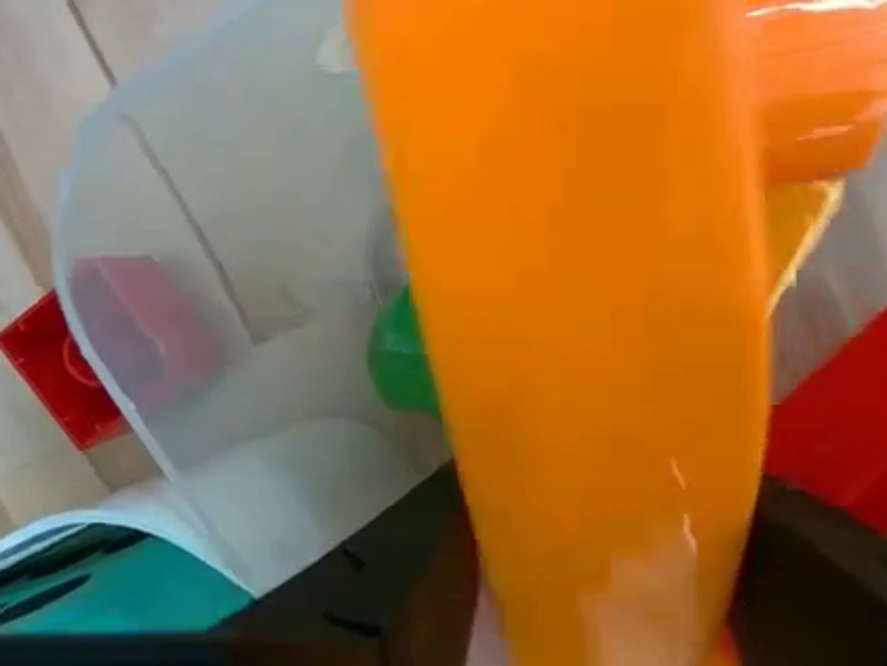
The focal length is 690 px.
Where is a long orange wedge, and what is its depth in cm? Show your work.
Position in the image: (576, 361)
Opposite edges: (437, 382), (768, 316)
Apparent size = √((768 - 437)² + (382 - 316)²) = 338 px
Real size ≈ 3.6 cm
Depth = focal length · real size / apparent size = 690 · 3.6 / 338 = 7.3 cm
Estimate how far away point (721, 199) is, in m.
0.067
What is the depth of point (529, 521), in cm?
8.0
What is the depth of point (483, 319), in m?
0.070
